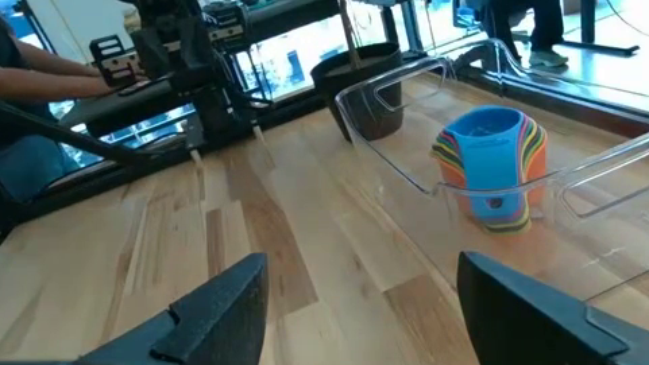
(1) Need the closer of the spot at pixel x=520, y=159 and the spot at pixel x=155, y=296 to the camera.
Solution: It looks like the spot at pixel x=520, y=159 is nearer.
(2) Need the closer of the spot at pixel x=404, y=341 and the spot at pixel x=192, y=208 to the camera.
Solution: It looks like the spot at pixel x=404, y=341 is nearer.
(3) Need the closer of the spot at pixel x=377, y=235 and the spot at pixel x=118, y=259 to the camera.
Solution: It looks like the spot at pixel x=377, y=235 is nearer.
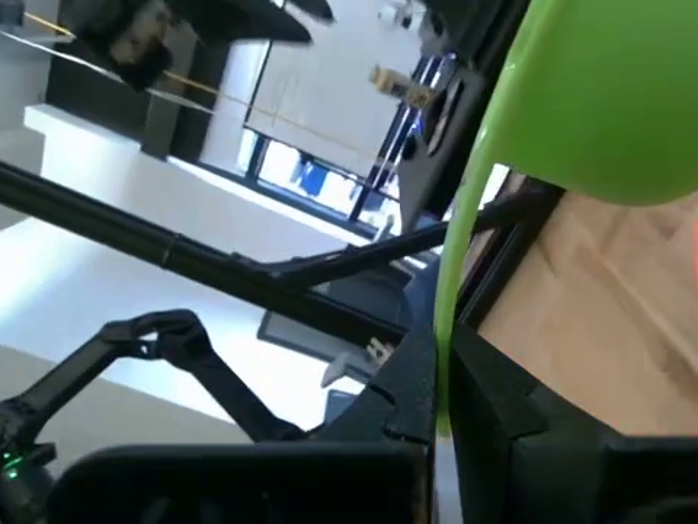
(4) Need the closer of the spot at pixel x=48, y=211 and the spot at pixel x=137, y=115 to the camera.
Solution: It looks like the spot at pixel x=48, y=211 is nearer.
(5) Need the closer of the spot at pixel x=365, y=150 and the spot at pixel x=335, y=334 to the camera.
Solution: It looks like the spot at pixel x=335, y=334 is nearer.
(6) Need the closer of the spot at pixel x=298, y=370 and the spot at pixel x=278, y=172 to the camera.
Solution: It looks like the spot at pixel x=298, y=370 is nearer.
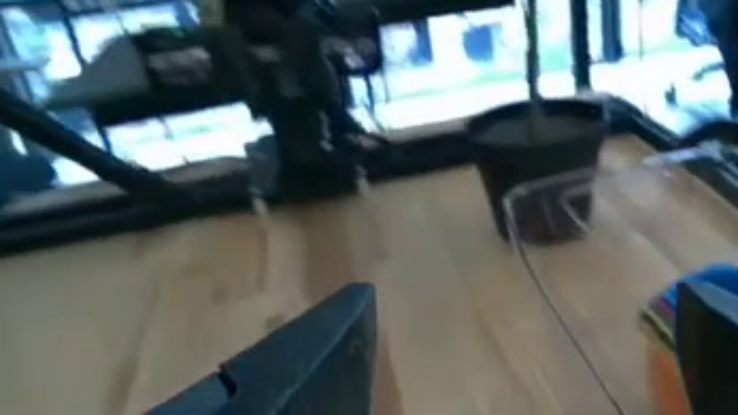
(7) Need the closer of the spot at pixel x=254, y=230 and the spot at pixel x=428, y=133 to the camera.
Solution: It looks like the spot at pixel x=254, y=230 is nearer.
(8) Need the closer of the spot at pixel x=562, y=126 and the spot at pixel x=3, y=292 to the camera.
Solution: It looks like the spot at pixel x=562, y=126 is nearer.
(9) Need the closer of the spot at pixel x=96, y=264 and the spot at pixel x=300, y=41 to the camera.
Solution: It looks like the spot at pixel x=300, y=41 is nearer.
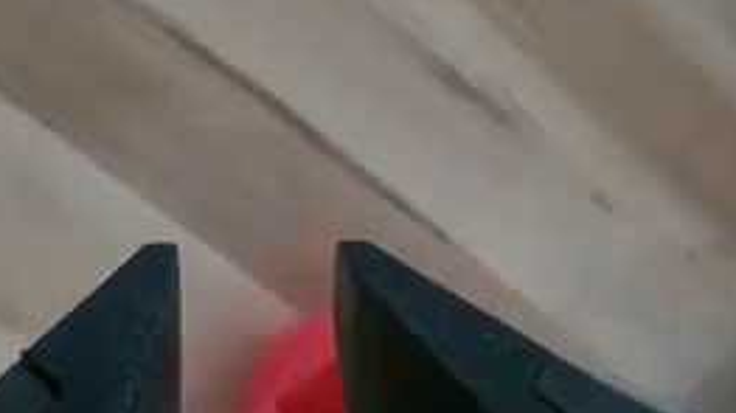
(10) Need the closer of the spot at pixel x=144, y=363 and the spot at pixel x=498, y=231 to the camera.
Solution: It looks like the spot at pixel x=144, y=363 is nearer.
